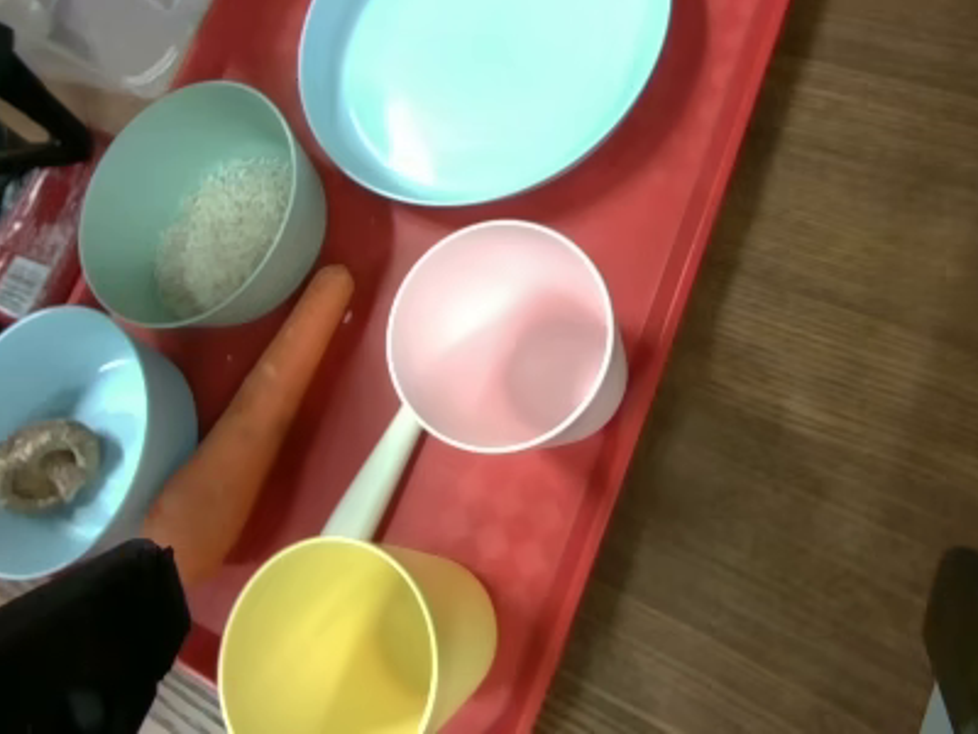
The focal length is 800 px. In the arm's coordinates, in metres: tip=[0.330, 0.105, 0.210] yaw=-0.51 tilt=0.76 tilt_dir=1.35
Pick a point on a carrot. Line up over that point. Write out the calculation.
Carrot: pixel (199, 512)
Going straight down, the gripper lands at: (699, 547)
Error right in the picture ≈ -0.200 m
Error up in the picture ≈ 0.011 m
Picture right, in the arm's axes = (cos(yaw), sin(yaw)) = (cos(-0.51), sin(-0.51)) = (0.873, -0.488)
Picture up, in the arm's axes = (-sin(yaw), cos(yaw)) = (0.488, 0.873)
Move = error right · picture right + error up · picture up = -0.200 · (0.873, -0.488) + 0.011 · (0.488, 0.873) = (-0.169, 0.107) m
Goal = tip + move = (0.330, 0.105) + (-0.169, 0.107) = (0.161, 0.212) m
Length of the move = √((-0.169)² + 0.107²) = 0.200 m
Lined up already (within 0.02 m)? 0.200 ≥ 0.02, so no
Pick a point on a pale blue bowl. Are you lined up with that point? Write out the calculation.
Pale blue bowl: pixel (62, 368)
Going straight down, the gripper lands at: (699, 547)
Error right in the picture ≈ -0.303 m
Error up in the picture ≈ 0.078 m
Picture right, in the arm's axes = (cos(yaw), sin(yaw)) = (cos(-0.51), sin(-0.51)) = (0.873, -0.488)
Picture up, in the arm's axes = (-sin(yaw), cos(yaw)) = (0.488, 0.873)
Move = error right · picture right + error up · picture up = -0.303 · (0.873, -0.488) + 0.078 · (0.488, 0.873) = (-0.226, 0.216) m
Goal = tip + move = (0.330, 0.105) + (-0.226, 0.216) = (0.104, 0.321) m
Length of the move = √((-0.226)² + 0.216²) = 0.313 m
Lined up (within 0.02 m)? 0.313 ≥ 0.02, so no
